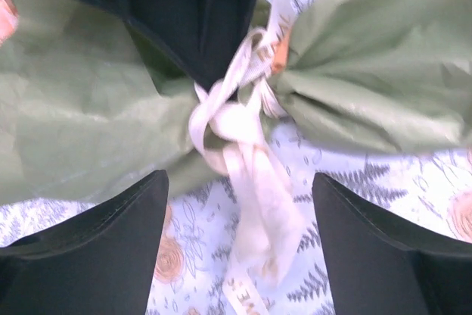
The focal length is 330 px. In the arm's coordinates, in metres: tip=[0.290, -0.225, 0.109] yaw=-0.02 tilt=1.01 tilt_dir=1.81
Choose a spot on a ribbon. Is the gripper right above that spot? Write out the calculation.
Ribbon: at (262, 205)
Spot straight below the gripper: (268, 175)
Offset right in the image ≈ -0.007 m
Offset up in the image ≈ -0.019 m
Image right, in the arm's axes = (cos(yaw), sin(yaw)) = (cos(-0.02), sin(-0.02)) = (1.000, -0.020)
Image up, in the arm's axes = (-sin(yaw), cos(yaw)) = (0.020, 1.000)
Move = offset right * image right + offset up * image up = -0.007 * (1.000, -0.020) + (-0.019) * (0.020, 1.000) = (-0.007, -0.019) m
New position = tip + move = (0.290, -0.225) + (-0.007, -0.019) = (0.283, -0.244) m
Length of the move = sqrt((-0.007)^2 + (-0.019)^2) = 0.02025 m
Lined up (within 0.02 m)? 0.02025 >= 0.02, so no
